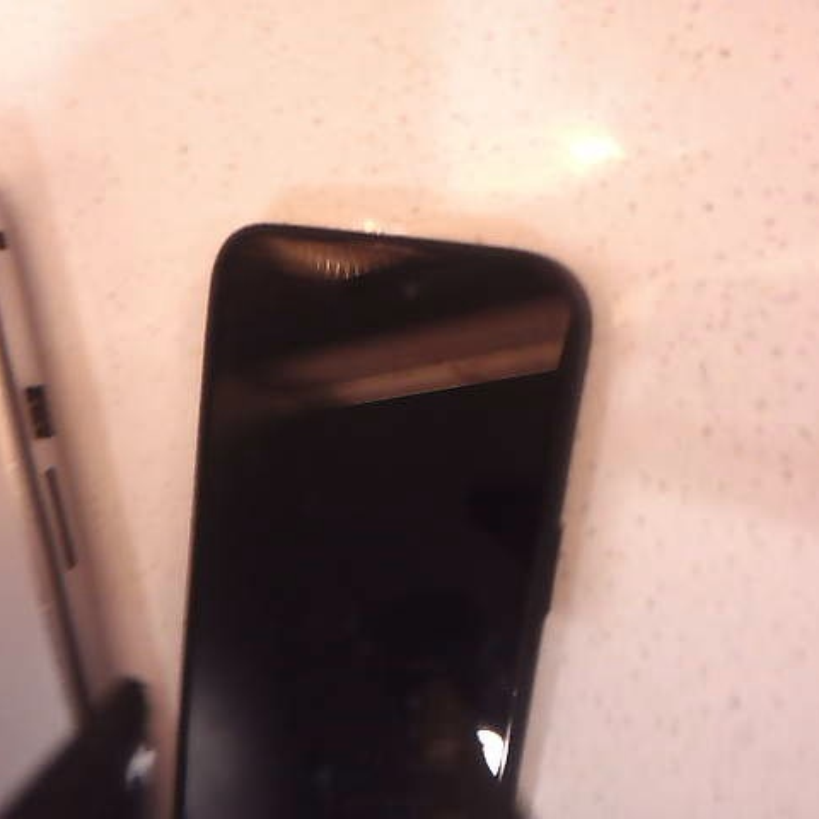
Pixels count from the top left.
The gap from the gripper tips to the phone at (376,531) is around 2.4 inches.
